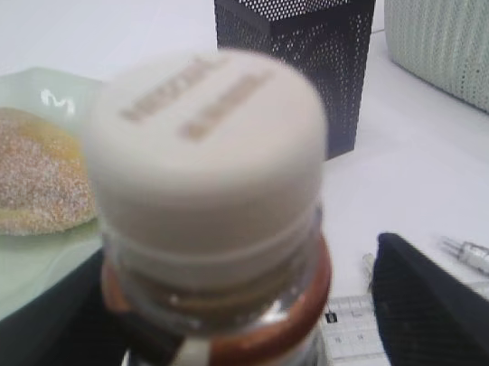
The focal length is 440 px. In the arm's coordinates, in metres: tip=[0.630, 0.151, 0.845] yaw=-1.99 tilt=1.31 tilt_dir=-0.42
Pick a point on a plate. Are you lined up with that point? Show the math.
Plate: at (4, 271)
Spot straight below the gripper: below the picture
Gap right in the picture ~ -0.132 m
Gap up in the picture ~ 0.076 m
Picture right, in the arm's axes = (cos(yaw), sin(yaw)) = (cos(-1.99), sin(-1.99)) = (-0.407, -0.913)
Picture up, in the arm's axes = (-sin(yaw), cos(yaw)) = (0.913, -0.407)
Move = gap right * picture right + gap up * picture up = -0.132 * (-0.407, -0.913) + 0.076 * (0.913, -0.407) = (0.123, 0.090) m
Goal = tip + move = (0.630, 0.151) + (0.123, 0.090) = (0.753, 0.241) m
Length of the move = sqrt(0.123**2 + 0.090**2) = 0.152 m
Lined up (within 0.02 m)? 0.152 >= 0.02, so no
